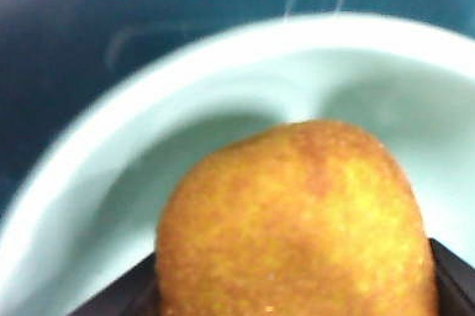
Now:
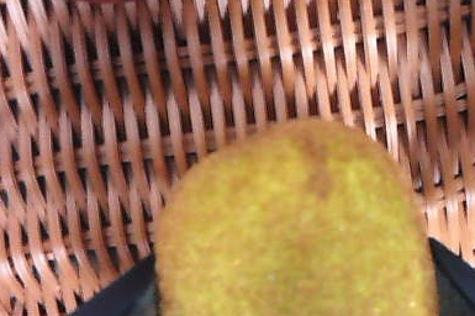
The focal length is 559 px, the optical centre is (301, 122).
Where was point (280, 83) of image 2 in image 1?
out of view
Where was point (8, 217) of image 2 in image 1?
out of view
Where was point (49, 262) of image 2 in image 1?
out of view
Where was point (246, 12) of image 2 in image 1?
out of view
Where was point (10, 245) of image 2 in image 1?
out of view
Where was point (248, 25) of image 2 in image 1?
out of view
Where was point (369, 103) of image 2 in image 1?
out of view
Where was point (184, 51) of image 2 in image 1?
out of view
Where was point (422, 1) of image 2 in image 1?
out of view
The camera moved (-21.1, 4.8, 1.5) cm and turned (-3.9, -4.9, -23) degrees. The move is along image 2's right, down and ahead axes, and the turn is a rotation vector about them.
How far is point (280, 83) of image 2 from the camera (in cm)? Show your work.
Same point in image 1: out of view, so can't triangulate
Depth ≈ 14.0 cm
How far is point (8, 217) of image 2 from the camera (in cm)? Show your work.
Same point in image 1: out of view, so can't triangulate
Depth ≈ 14.5 cm
